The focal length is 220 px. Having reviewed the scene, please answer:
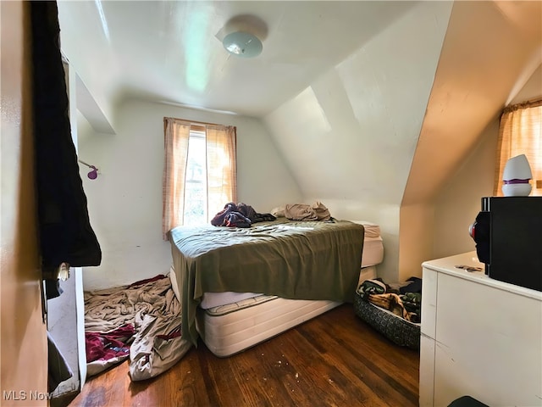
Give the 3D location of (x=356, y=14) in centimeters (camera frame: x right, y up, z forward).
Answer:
(55, 121, 139)

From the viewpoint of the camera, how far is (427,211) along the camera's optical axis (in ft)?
8.84

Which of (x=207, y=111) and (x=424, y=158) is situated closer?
(x=424, y=158)

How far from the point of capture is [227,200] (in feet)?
10.4

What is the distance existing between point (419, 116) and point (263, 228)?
1697 mm

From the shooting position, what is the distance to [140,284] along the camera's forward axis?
104 inches

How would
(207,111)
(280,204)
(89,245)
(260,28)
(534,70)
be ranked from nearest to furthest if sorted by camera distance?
(89,245) < (260,28) < (534,70) < (207,111) < (280,204)

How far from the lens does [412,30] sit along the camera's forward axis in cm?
141

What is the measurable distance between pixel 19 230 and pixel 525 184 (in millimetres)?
1747

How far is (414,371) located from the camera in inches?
55.9

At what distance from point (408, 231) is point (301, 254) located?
1476 mm

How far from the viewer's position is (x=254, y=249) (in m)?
1.69

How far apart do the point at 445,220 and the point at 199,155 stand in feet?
10.9

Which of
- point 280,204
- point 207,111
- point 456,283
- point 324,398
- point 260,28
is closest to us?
point 456,283

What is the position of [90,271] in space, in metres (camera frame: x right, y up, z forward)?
(-2.07, -0.78, 2.49)

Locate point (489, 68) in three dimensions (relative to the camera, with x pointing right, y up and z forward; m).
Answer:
(1.64, 1.01, 1.63)

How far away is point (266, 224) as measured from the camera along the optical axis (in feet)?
8.79

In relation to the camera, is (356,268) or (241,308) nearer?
(241,308)

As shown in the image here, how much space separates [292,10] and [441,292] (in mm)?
1796

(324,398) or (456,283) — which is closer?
(456,283)

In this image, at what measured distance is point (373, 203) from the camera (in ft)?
9.00

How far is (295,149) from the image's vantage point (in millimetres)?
3258

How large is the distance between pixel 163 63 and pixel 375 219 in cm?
281
